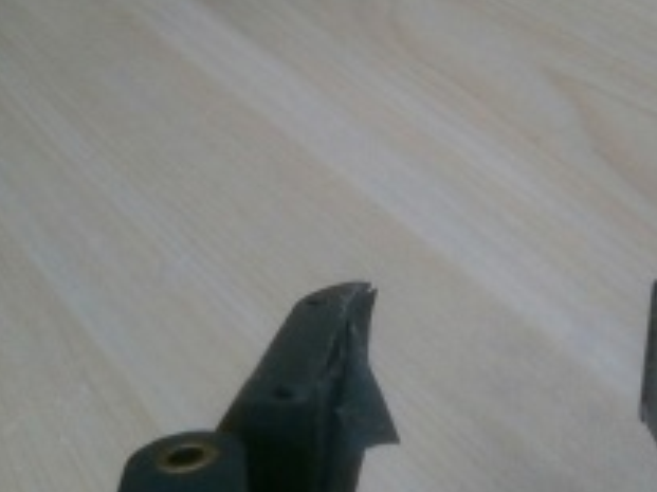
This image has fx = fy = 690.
Measured from the camera, the farther of the point at (430, 252) and the point at (252, 157) is the point at (252, 157).
The distance separating the point at (569, 122) and the point at (534, 366) is roughly 7.7cm.
Relative to the camera, the point at (569, 122) sits at a depth of 19.3cm.
Straight-line distance, the point at (430, 252) to the point at (252, 242): 5.0cm.
Between the point at (33, 325) and the point at (534, 366), the lens is nearest to the point at (534, 366).
The camera sees the point at (252, 242) at a depth of 19.8cm.
The 3D distance between the point at (33, 325) and the point at (252, 157) comes to 7.6cm.
